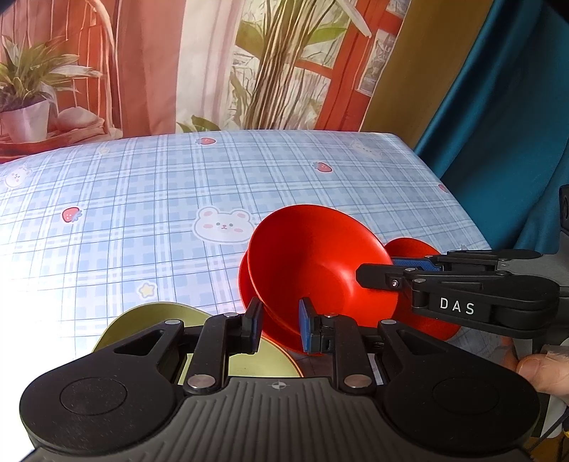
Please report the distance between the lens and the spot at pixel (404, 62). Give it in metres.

0.440 metres.

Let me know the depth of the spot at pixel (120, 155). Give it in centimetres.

Roughly 33.0 centimetres from the viewpoint.

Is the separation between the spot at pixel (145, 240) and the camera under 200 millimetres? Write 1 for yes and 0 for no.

0

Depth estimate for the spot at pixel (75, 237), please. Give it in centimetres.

The depth is 23.6 centimetres.

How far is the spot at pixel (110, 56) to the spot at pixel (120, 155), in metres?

Straight line: 0.197 metres.

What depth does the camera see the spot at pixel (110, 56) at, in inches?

It's roughly 11.9 inches from the lens.

